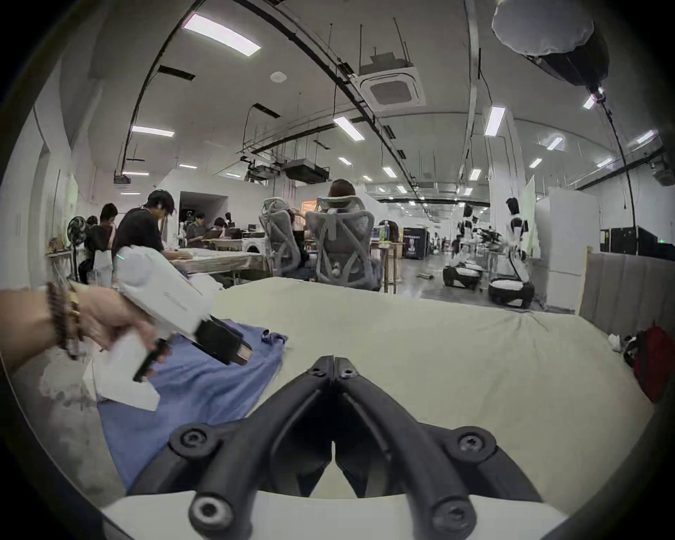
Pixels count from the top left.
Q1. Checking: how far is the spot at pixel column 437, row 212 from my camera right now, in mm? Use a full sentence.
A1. Looking through the camera, the spot at pixel column 437, row 212 is about 6643 mm away.

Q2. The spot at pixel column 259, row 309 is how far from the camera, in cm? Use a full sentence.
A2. The spot at pixel column 259, row 309 lies at roughly 76.2 cm from the camera.

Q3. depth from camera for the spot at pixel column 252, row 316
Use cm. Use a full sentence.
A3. The range from the camera to the spot at pixel column 252, row 316 is 68.8 cm.

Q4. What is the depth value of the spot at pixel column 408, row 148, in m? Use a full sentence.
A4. The camera is separated from the spot at pixel column 408, row 148 by 6.280 m.

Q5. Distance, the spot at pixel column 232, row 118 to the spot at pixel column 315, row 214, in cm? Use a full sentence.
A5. The 3D distance between the spot at pixel column 232, row 118 and the spot at pixel column 315, row 214 comes to 654.8 cm.

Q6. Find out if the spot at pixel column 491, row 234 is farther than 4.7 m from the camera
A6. No

